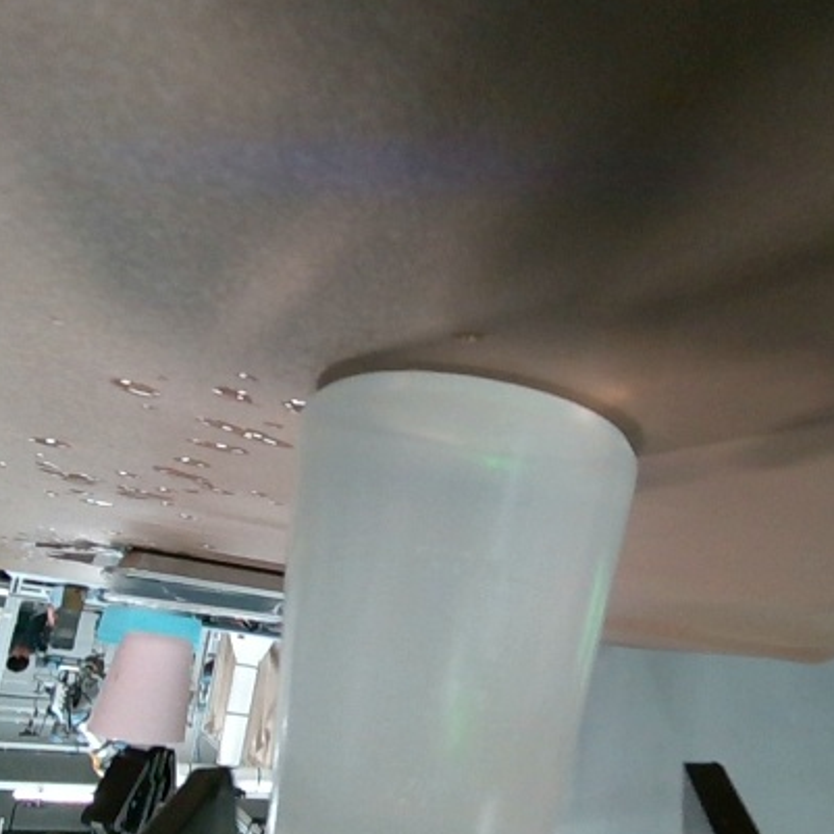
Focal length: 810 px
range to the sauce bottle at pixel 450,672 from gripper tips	1.5 inches
